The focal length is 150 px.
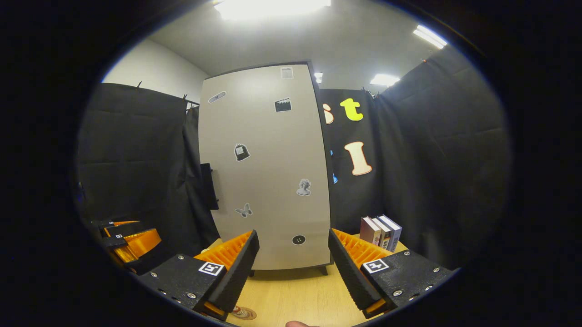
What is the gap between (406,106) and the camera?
28.45 inches

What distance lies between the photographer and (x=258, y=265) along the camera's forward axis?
403mm

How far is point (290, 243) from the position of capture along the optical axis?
15.92 inches

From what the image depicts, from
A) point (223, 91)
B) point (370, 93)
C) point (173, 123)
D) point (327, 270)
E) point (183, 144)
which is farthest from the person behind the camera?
point (370, 93)

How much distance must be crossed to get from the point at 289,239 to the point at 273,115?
0.425m

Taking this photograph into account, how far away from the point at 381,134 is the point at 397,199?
594mm

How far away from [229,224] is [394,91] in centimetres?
141.3

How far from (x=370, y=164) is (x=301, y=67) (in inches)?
36.26

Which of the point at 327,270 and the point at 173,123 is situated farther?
the point at 173,123

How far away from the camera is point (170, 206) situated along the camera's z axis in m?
0.720

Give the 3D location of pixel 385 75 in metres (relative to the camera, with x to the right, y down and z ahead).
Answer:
(1.641, -1.831, 1.650)

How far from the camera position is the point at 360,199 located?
0.962m

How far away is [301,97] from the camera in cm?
37.9

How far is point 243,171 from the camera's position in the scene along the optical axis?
0.388 metres

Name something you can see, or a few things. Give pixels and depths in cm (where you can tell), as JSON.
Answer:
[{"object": "door", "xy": [268, 168], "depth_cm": 39.0}, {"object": "books", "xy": [375, 230], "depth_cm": 45.2}, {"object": "round patterned coaster", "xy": [243, 312]}]

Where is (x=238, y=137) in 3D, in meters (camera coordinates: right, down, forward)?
(-0.151, -0.092, 0.381)

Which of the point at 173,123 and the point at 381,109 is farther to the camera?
the point at 381,109

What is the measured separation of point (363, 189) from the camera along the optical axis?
974mm
